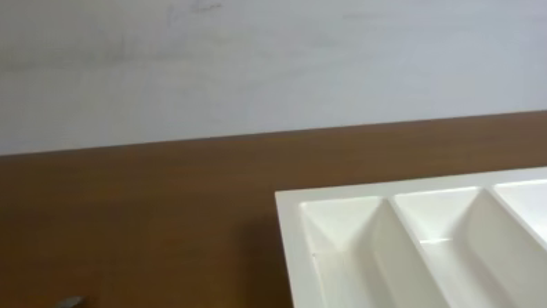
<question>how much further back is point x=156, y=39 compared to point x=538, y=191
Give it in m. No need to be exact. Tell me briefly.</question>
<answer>About 0.19 metres.</answer>
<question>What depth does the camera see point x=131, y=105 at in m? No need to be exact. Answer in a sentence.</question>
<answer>That's 0.60 metres.</answer>
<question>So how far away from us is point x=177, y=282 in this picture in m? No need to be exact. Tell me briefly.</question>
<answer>Roughly 0.36 metres from the viewpoint.</answer>
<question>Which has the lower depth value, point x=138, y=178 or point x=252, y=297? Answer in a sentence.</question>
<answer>Point x=252, y=297 is the nearer one.</answer>
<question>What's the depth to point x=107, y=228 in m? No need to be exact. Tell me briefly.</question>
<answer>0.43 metres or so.</answer>
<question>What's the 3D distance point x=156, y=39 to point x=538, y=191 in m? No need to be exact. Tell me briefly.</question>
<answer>Best guess: 0.45 metres.</answer>
